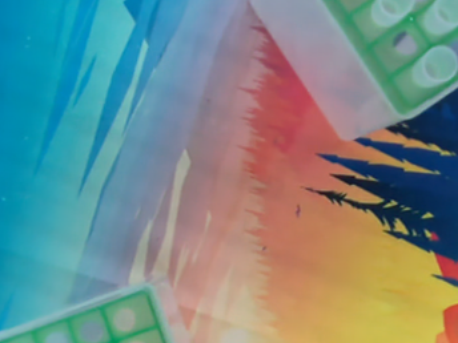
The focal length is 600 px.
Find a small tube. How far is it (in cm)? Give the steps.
Pixel: (434, 69)
Edges: (427, 52), (443, 83)
Size in pixels = √((443 − 427)² + (83 − 52)²) = 35 px
Physical size ≈ 1.6 cm
Distance = focal length × physical size / size in pixels = 600 × 1.6 / 35 = 27.4 cm
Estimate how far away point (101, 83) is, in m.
0.421
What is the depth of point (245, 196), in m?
0.418
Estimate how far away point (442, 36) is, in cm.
26.9
